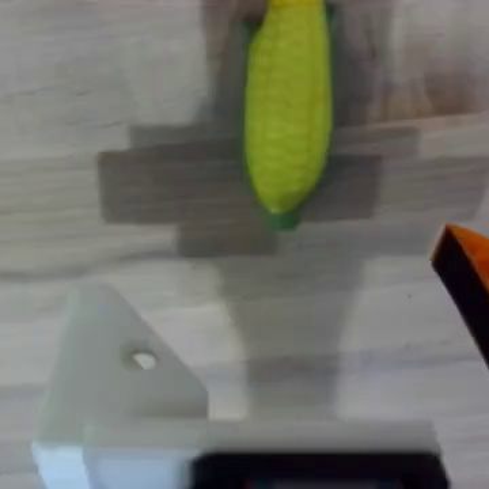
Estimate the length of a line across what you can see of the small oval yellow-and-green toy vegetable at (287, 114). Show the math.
True size ~ 3.3 cm
Edge pixels: (245, 114), (332, 114)
Size in the image = 332 - 245 = 87 px
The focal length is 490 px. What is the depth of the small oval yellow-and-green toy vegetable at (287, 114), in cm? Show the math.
Distance = focal length * true size / size in the image = 490 * 3.3 / 87 = 18.6 cm
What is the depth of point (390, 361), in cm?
27.3
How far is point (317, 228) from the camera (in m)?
0.235
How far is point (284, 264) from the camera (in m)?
0.243
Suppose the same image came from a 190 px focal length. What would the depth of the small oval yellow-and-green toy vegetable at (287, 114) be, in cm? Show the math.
Distance = focal length * true size / size in the image = 190 * 3.3 / 87 = 7.2 cm
